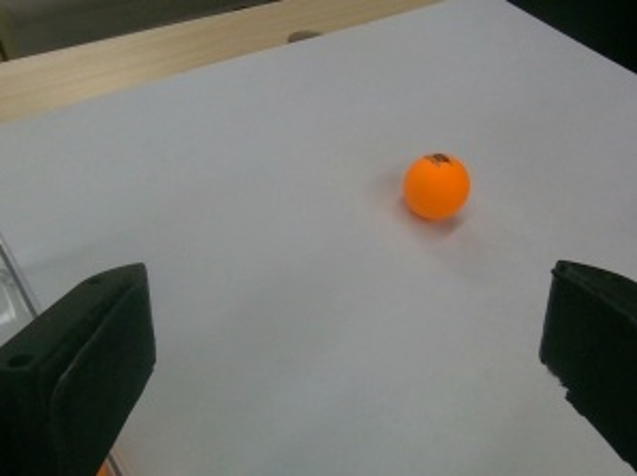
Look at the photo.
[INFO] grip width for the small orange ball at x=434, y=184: 1.5 inches.
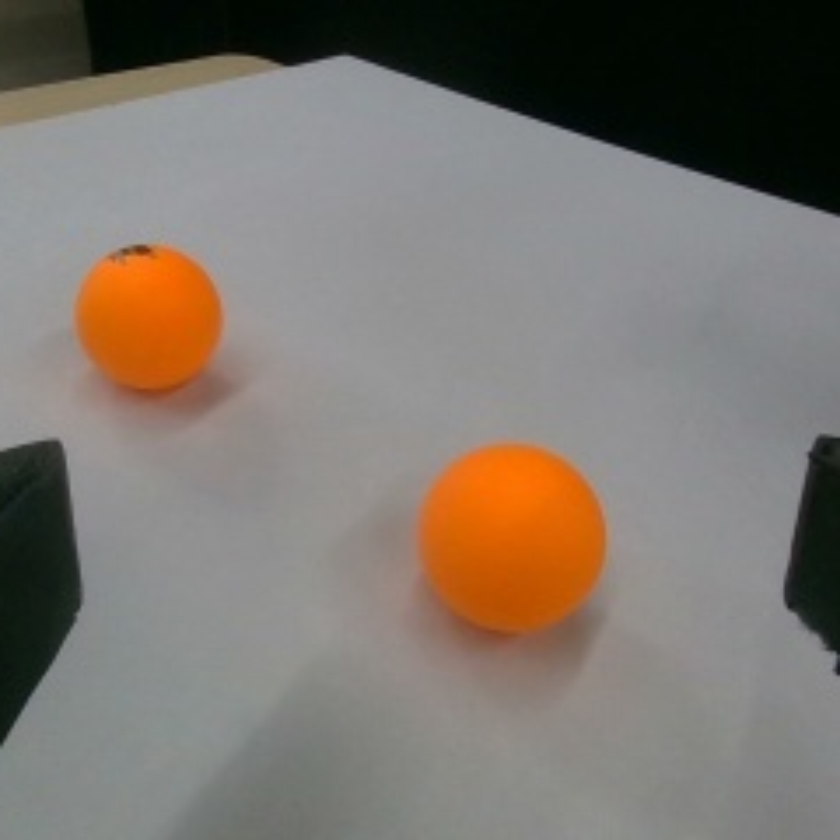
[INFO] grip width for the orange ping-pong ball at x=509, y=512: 1.4 inches.
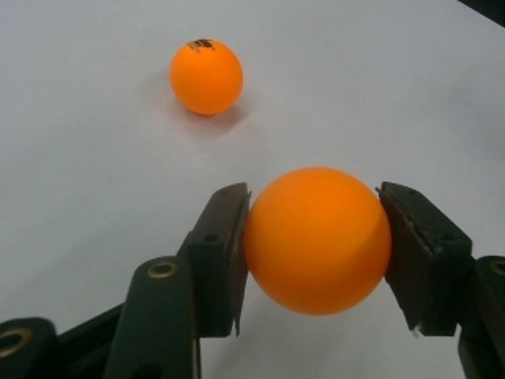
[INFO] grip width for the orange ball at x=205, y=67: 1.5 inches.
